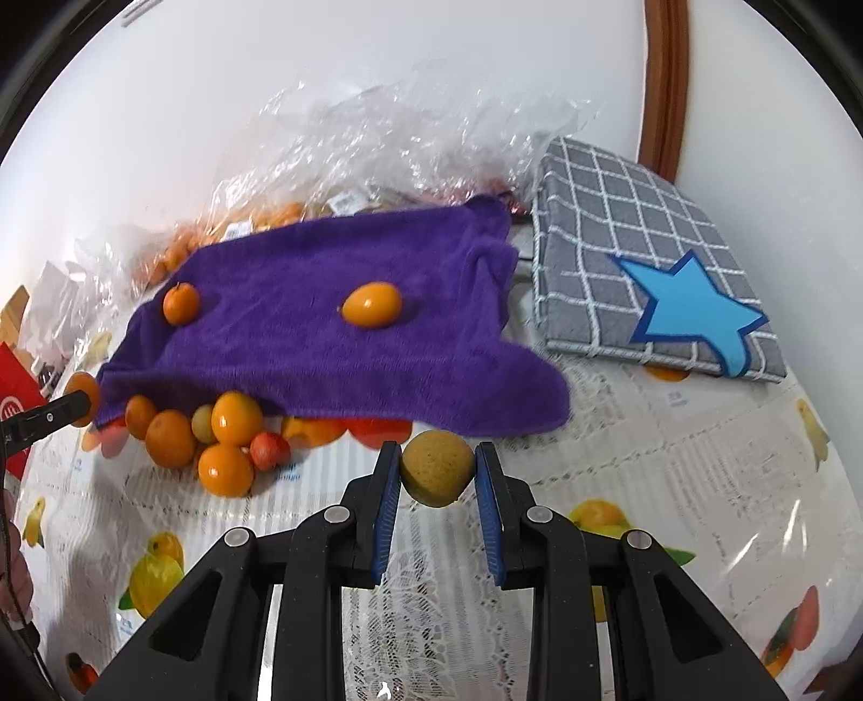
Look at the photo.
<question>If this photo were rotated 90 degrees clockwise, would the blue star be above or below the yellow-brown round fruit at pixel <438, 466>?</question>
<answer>below</answer>
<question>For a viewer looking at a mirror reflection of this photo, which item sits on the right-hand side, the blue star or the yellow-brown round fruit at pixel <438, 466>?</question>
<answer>the yellow-brown round fruit</answer>
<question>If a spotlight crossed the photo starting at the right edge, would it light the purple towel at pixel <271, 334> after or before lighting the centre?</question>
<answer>after</answer>
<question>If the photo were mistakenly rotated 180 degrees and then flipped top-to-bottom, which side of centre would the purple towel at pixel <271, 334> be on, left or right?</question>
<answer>right</answer>
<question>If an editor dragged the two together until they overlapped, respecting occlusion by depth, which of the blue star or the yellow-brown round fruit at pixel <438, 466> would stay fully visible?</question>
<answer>the yellow-brown round fruit</answer>
